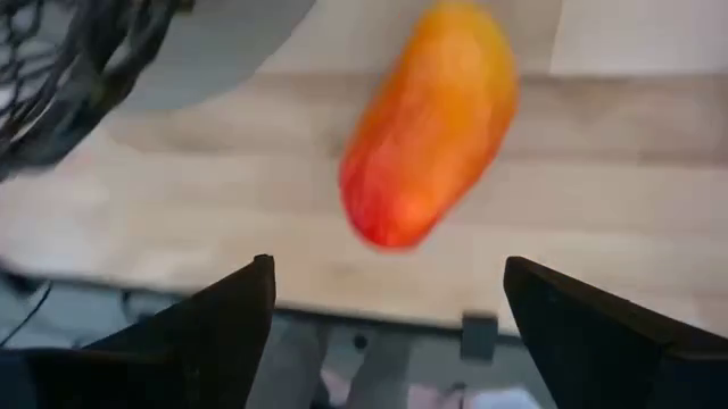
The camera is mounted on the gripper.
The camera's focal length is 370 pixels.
Depth to the orange-red pepper, please. Report lengths in meters. Roughly is fine. Tell me briefly.
0.14 m from the camera.

Checking alignment with the orange-red pepper: does the arm go left or right? Tell me briefly.
Confirmed: right.

Vertically, in the tool's frame, how far is it from the tool tip's line to the orange-red pepper, in meters? Roughly is fine. Tell me briefly.
0.04 m up in the tool frame.

